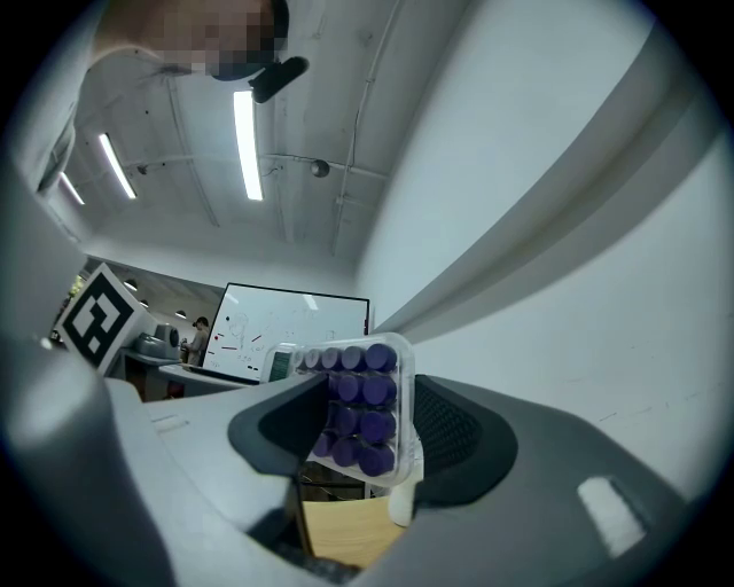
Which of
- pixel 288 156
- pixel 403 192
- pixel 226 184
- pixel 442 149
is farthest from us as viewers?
pixel 226 184

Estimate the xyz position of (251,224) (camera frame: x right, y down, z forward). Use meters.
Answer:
(-2.142, -1.183, 2.659)

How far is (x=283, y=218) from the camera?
233.6cm

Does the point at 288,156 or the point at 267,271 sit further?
the point at 267,271

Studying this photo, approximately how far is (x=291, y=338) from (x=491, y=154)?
1351 millimetres

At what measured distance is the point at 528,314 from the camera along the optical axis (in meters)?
0.370

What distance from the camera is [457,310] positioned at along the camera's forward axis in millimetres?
667

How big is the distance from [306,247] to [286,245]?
14.38 inches

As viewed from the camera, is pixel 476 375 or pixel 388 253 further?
pixel 388 253

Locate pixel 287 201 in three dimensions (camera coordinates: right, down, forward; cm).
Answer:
(-112.2, -119.7, 206.0)

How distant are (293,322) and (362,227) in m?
1.717

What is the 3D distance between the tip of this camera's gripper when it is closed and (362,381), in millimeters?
11

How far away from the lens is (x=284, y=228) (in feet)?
8.289

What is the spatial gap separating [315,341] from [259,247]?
243.3cm

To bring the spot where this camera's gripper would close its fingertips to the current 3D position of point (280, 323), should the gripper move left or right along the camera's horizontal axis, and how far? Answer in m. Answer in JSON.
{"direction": "left", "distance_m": 0.620}

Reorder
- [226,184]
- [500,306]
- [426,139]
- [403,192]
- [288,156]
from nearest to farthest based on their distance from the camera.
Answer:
[500,306] → [426,139] → [403,192] → [288,156] → [226,184]

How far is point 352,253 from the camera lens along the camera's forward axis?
2.894 meters

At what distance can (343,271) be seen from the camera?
2.889 meters

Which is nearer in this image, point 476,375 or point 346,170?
point 476,375

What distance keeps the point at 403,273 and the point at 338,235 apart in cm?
190.5

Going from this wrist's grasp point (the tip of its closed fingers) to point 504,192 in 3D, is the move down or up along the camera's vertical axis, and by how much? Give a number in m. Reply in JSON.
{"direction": "up", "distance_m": 0.295}

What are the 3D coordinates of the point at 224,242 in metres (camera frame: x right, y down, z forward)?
(-2.599, -0.838, 2.482)

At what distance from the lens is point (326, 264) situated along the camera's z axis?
9.381ft

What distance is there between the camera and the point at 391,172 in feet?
5.019

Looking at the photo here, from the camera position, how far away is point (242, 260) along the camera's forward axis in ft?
8.073

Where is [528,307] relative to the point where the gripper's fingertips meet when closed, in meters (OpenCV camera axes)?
(0.438, -0.003, 0.267)

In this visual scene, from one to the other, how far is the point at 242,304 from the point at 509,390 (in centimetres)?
155.7
